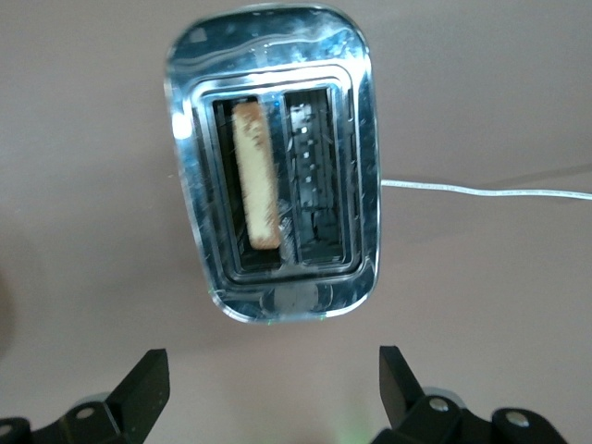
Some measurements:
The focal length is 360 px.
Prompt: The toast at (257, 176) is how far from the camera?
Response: Around 27.6 cm.

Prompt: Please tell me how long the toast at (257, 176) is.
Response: 11.6 cm or so.

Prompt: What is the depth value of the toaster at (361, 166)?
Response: Around 27.6 cm.

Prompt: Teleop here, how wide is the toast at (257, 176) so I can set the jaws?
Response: Best guess: 2.8 cm.

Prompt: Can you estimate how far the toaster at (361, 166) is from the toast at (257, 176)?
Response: Estimated: 8.0 cm.

